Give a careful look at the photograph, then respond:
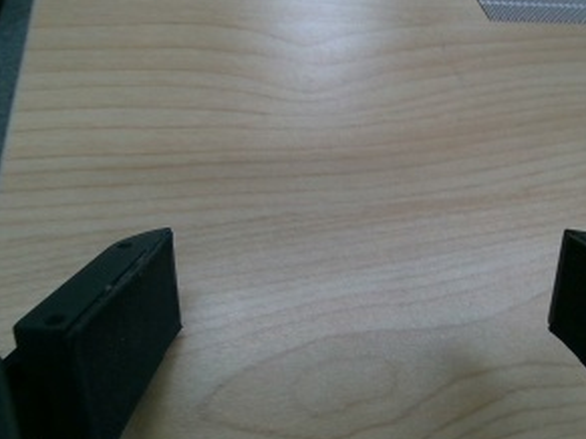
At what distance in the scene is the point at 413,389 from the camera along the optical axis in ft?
0.331

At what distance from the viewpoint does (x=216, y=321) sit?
0.106 metres

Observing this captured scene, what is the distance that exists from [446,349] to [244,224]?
0.062 meters

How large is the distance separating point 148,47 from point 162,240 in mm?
95

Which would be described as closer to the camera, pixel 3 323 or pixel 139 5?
pixel 3 323

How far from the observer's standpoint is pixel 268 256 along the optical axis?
11.6cm

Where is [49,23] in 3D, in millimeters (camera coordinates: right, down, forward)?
(-82, -67, 155)

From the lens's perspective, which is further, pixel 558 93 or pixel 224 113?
pixel 558 93

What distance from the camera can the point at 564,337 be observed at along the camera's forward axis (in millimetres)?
87

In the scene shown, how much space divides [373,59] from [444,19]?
0.047 metres

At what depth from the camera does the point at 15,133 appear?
0.427 ft

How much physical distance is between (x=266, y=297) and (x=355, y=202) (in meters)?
0.039

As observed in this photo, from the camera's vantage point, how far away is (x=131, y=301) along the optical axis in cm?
7.4

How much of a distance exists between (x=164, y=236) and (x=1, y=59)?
1088 millimetres

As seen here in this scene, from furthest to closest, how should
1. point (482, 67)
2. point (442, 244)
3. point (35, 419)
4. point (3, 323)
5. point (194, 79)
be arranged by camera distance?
1. point (482, 67)
2. point (194, 79)
3. point (442, 244)
4. point (3, 323)
5. point (35, 419)

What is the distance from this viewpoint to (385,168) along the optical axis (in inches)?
5.34

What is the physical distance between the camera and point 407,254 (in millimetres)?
120

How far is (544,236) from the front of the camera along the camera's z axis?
12.8 cm

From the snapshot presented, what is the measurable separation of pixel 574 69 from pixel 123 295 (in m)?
0.193

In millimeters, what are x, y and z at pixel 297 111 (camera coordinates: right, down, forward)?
(2, -35, 145)

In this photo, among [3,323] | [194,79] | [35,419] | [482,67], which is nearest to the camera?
[35,419]

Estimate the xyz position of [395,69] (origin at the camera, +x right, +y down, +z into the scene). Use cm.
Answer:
(3.9, -5.6, 16.1)
